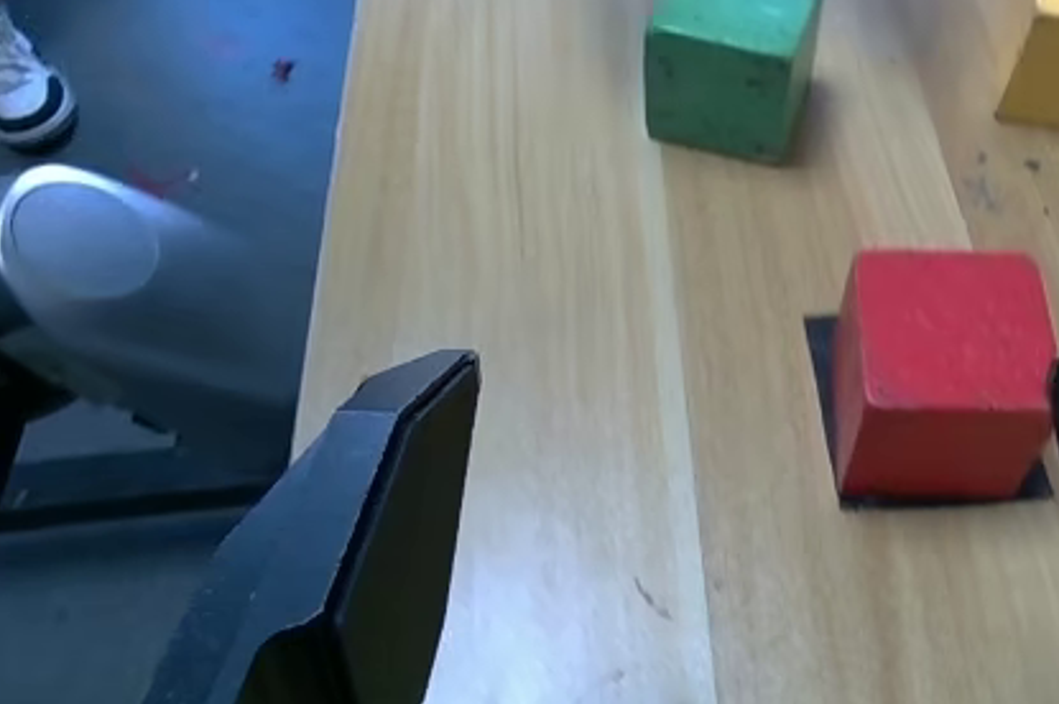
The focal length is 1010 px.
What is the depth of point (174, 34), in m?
1.36
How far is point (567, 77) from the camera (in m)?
0.29
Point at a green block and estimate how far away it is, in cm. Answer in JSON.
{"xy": [731, 36], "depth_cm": 24.3}
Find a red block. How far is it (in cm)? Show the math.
Pixel: (945, 343)
Edge pixels: (940, 498), (947, 253)
Apparent span = sqrt((947 - 940)**2 + (498 - 253)**2) = 245 px
Real span ~ 5.2 cm
Distance from the camera = focal length * real span / apparent span = 1010 * 5.2 / 245 = 21.4 cm
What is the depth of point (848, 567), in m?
0.21
